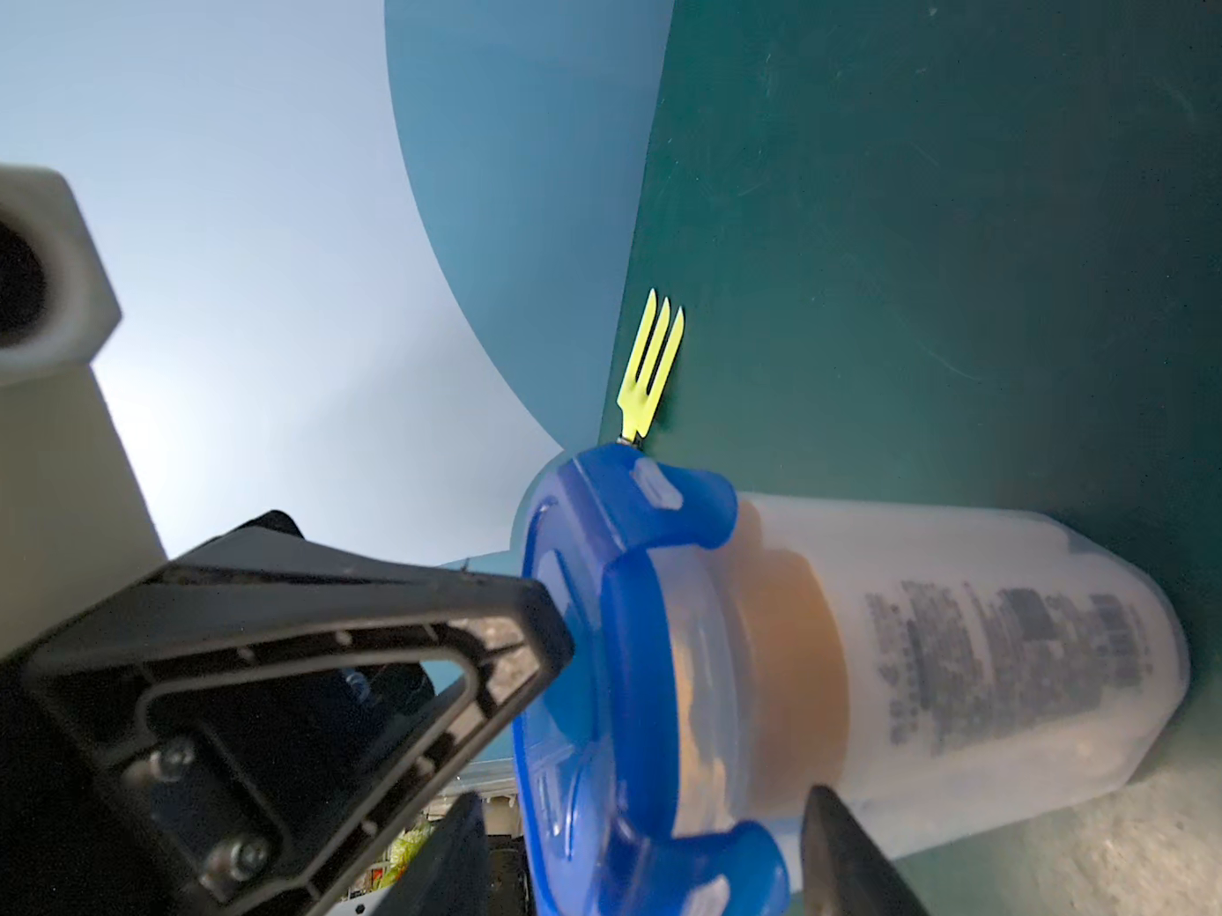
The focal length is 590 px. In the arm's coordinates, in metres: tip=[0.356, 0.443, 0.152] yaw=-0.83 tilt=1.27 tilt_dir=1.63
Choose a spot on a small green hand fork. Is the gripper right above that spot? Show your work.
Small green hand fork: at (655, 354)
Spot straight below the gripper: (907, 793)
Offset right in the picture: about -0.290 m
Offset up in the picture: about 0.209 m
Picture right, in the arm's axes = (cos(yaw), sin(yaw)) = (cos(-0.83), sin(-0.83)) = (0.675, -0.738)
Picture up, in the arm's axes = (-sin(yaw), cos(yaw)) = (0.738, 0.675)
Move = offset right * picture right + offset up * picture up = -0.290 * (0.675, -0.738) + 0.209 * (0.738, 0.675) = (-0.042, 0.355) m
New position = tip + move = (0.356, 0.443) + (-0.042, 0.355) = (0.314, 0.798) m
Distance to move = sqrt((-0.042)^2 + 0.355^2) = 0.357 m
Lined up (within 0.02 m)? 0.357 >= 0.02, so no
